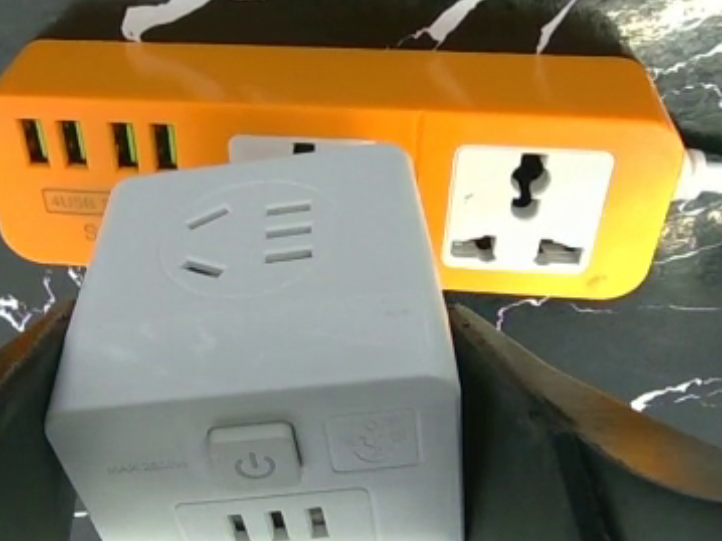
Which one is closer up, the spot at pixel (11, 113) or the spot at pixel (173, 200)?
the spot at pixel (173, 200)
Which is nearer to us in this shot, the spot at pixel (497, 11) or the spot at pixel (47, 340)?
the spot at pixel (47, 340)
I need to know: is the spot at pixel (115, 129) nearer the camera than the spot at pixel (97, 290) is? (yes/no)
no
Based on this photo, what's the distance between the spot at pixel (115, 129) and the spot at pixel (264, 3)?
about 47 mm
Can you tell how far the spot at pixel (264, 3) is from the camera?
about 183 mm
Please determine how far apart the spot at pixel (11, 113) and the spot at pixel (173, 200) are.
about 59 mm
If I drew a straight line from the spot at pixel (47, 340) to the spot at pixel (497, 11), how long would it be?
about 125 mm
